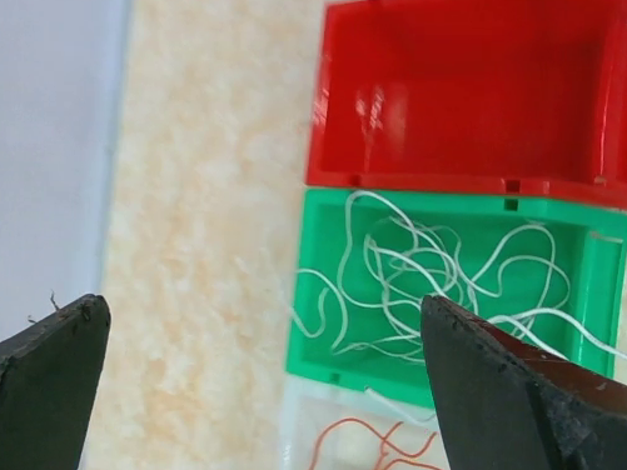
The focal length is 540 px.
- Camera stays still; the red bin at (473, 79) moves. Right or left to be horizontally centred?
- left
- If the gripper wants to line up with the green bin at (605, 304), which way should it move laterally?
- right
- Relative to where the green bin at (605, 304) is in the frame, is the red bin at (473, 79) up or down?
- up
